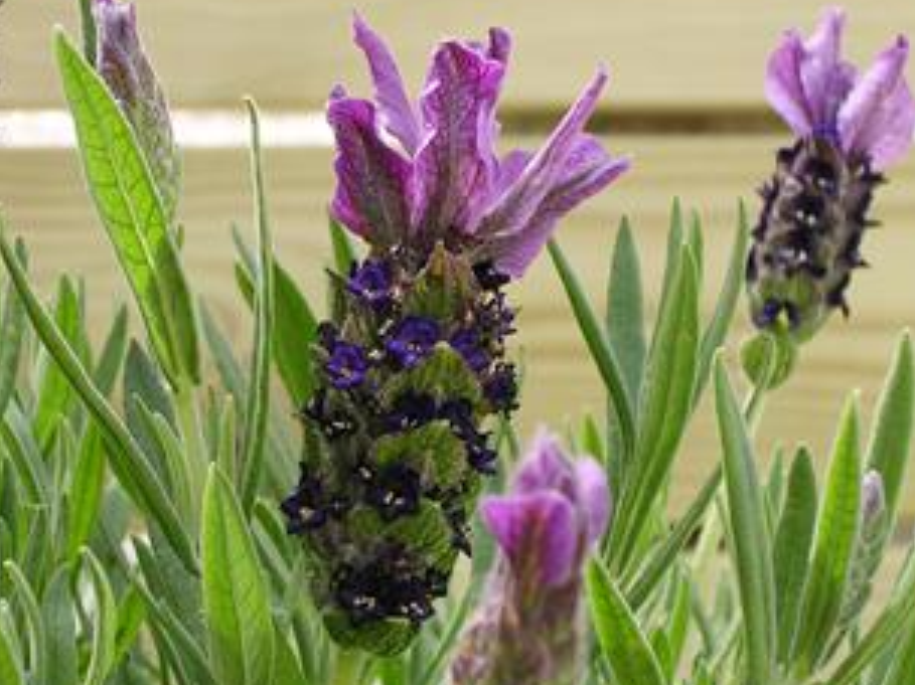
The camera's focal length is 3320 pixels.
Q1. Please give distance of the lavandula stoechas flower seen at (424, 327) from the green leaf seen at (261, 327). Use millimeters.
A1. Approximately 27mm

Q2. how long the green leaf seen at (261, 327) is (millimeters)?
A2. Approximately 36mm

